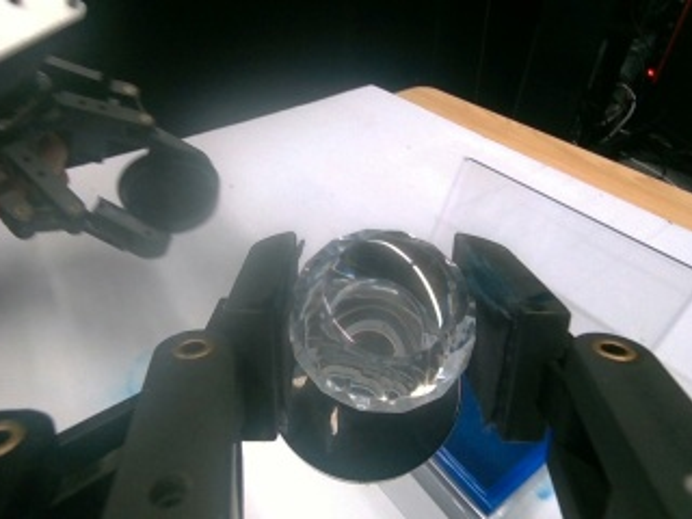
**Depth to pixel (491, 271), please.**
88 mm

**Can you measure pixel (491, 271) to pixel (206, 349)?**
52 mm

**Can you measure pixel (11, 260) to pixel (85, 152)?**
137 mm

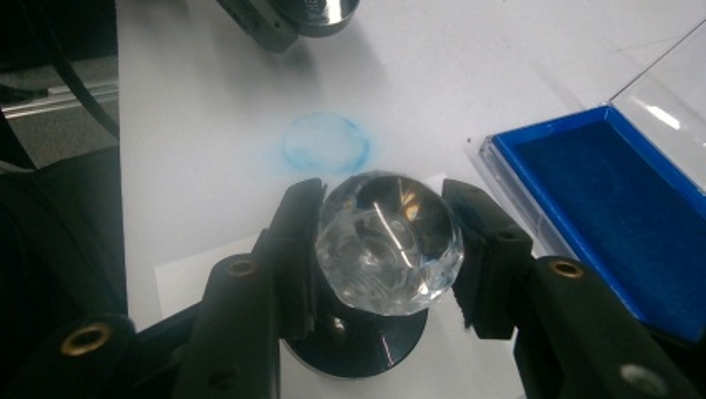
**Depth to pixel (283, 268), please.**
76 mm

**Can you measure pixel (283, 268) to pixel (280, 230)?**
9 mm

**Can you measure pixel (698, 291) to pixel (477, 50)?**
187 mm

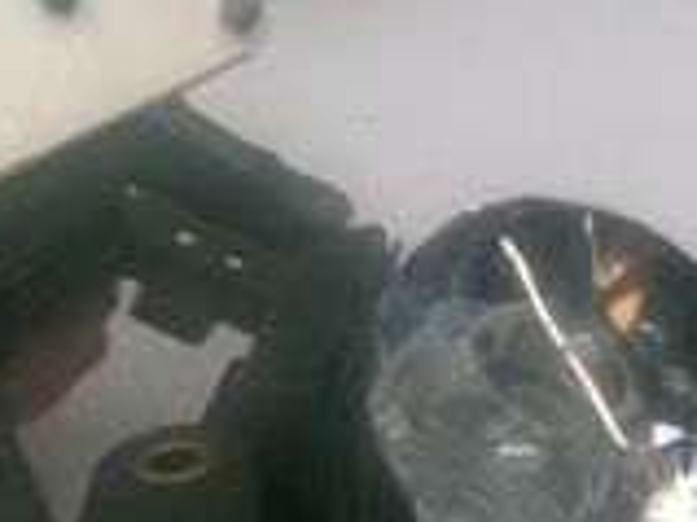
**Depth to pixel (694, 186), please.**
355 mm

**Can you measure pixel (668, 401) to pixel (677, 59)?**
382 mm

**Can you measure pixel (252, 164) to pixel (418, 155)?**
198 mm

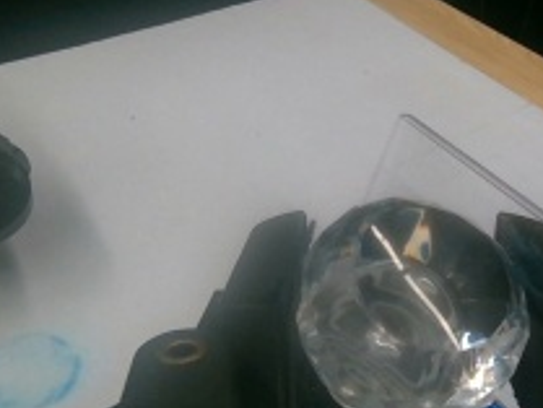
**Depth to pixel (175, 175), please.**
385 mm

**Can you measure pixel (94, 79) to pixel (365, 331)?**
439 mm

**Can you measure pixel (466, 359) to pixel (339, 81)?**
405 mm

